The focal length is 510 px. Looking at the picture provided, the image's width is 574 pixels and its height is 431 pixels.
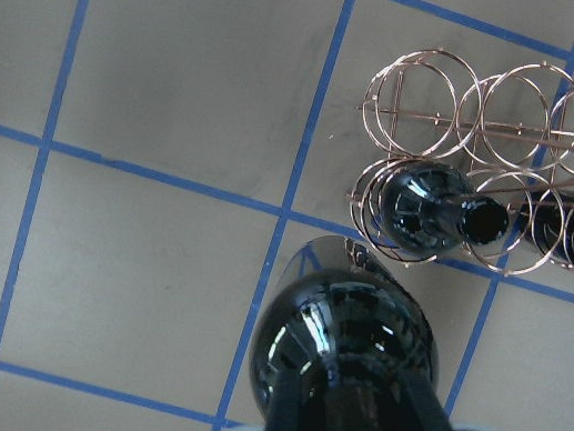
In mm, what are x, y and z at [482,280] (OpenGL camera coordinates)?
(210, -70, -542)

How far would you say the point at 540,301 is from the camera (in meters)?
0.545

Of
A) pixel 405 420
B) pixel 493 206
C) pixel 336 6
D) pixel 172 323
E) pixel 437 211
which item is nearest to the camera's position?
pixel 405 420

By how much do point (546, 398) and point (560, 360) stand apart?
46 millimetres

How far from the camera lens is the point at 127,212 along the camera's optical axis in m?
0.529

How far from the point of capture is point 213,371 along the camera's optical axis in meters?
0.555

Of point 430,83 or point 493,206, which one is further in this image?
point 430,83

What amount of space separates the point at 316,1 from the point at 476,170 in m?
0.233

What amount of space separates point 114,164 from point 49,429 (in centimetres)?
29.4

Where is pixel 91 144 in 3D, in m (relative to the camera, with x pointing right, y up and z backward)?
(-0.193, 0.070, -0.519)

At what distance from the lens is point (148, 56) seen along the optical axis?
0.506 meters

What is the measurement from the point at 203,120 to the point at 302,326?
1.226 feet

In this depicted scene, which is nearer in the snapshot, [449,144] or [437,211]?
[437,211]

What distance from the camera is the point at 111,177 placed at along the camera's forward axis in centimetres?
52.3

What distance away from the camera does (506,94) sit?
513mm

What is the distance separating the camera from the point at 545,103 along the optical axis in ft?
1.671

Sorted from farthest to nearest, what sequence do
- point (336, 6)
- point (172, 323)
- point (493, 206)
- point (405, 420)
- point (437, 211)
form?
point (172, 323), point (336, 6), point (437, 211), point (493, 206), point (405, 420)

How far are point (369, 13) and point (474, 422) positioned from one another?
45.4 cm

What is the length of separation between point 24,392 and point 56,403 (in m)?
0.034

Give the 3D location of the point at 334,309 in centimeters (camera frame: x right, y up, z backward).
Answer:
(1.7, -3.3, -17.8)

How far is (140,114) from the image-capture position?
0.514m

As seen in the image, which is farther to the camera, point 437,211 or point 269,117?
point 269,117

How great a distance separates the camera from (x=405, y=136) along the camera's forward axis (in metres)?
0.519
